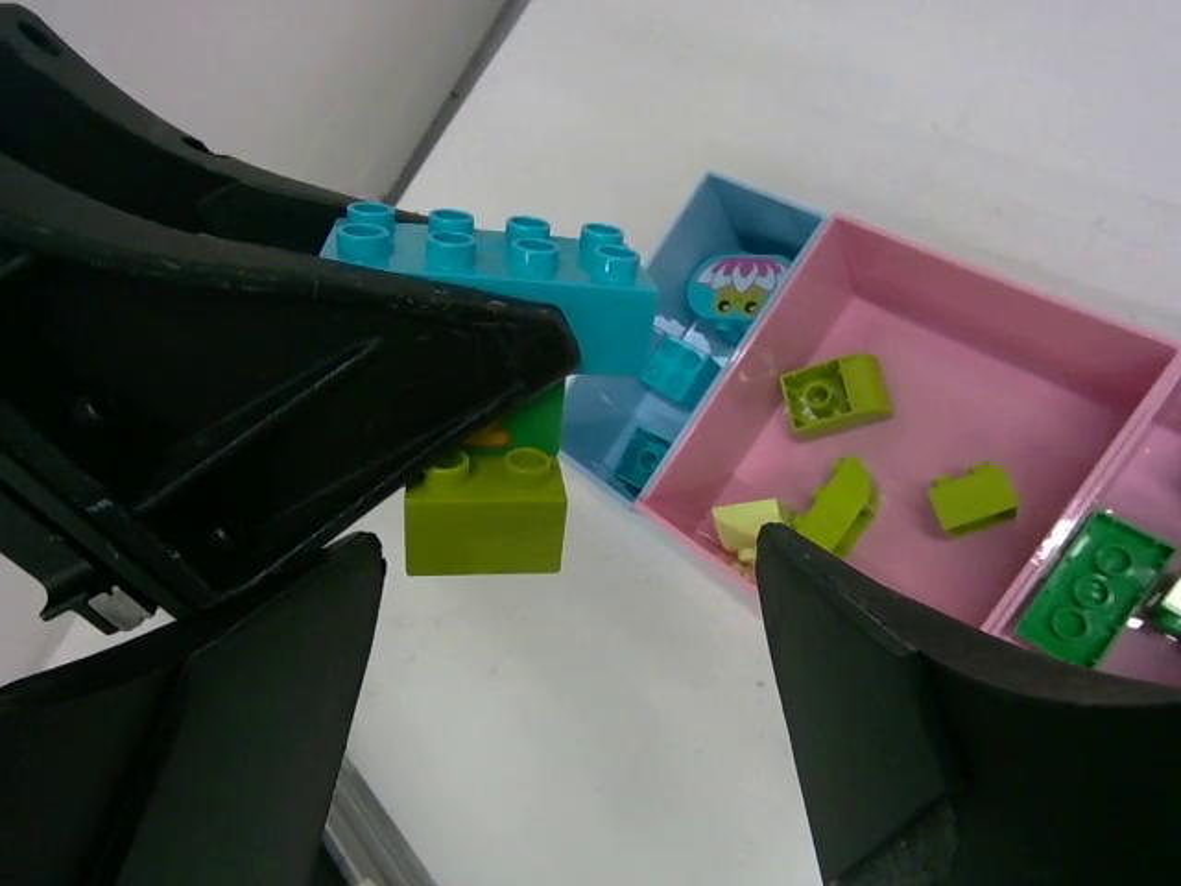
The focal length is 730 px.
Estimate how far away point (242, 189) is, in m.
0.151
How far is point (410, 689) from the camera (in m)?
0.470
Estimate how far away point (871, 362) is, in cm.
36.2
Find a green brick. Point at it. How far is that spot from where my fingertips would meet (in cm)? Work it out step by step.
Where the fingertips would meet: at (568, 542), depth ≈ 14.9 cm
Green brick: at (486, 515), depth ≈ 14.6 cm
Ahead = object depth - fingertip depth = 14.6 - 14.9 = -0.3 cm
Right of the fingertips ≈ -1.6 cm
Down from the fingertips ≈ -0.6 cm
Total distance = sqrt(ahead^2 + right^2 + down^2) = sqrt((-0.3)^2 + (-1.6)^2 + (-0.6)^2) = 1.7 cm
